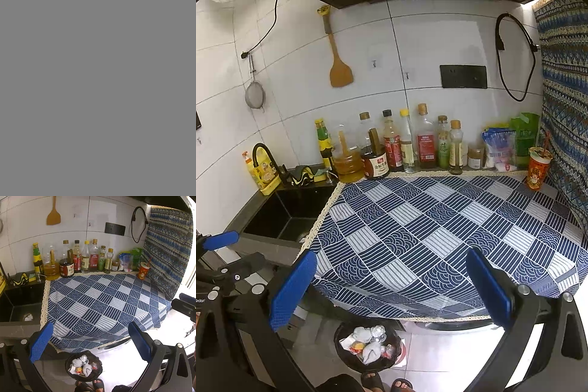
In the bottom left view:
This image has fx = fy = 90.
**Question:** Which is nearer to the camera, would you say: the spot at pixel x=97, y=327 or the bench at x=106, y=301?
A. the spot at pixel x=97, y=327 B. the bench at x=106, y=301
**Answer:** A.

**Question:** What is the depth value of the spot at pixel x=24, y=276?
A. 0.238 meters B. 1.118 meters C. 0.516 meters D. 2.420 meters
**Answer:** C.

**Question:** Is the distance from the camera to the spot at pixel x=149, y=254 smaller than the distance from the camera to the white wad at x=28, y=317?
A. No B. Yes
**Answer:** A.

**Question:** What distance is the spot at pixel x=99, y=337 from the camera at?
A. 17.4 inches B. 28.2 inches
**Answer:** A.

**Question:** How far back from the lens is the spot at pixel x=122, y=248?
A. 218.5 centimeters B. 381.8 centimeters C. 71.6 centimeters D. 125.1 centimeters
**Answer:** C.

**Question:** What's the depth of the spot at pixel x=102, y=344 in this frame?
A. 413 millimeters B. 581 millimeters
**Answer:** B.

